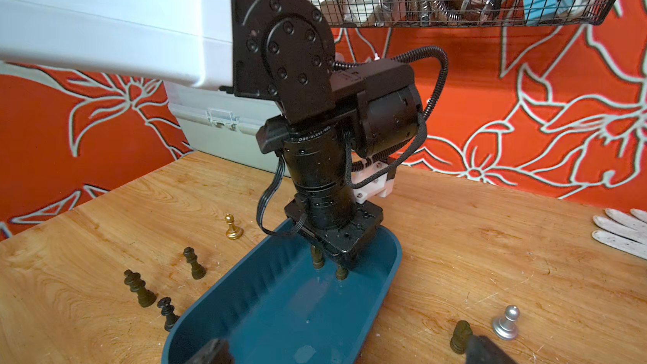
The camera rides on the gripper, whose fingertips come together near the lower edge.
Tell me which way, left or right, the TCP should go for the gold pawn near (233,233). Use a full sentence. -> Relative to the end effector, the gold pawn near (233,233) falls on the left.
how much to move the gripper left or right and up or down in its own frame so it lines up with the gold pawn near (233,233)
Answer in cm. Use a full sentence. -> It's 19.9 cm left and 15.5 cm down in the gripper's frame.
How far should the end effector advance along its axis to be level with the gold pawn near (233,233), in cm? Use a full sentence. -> Counting only the direction the gripper points, the gold pawn near (233,233) is ahead of the jaw tips by 31.2 cm.
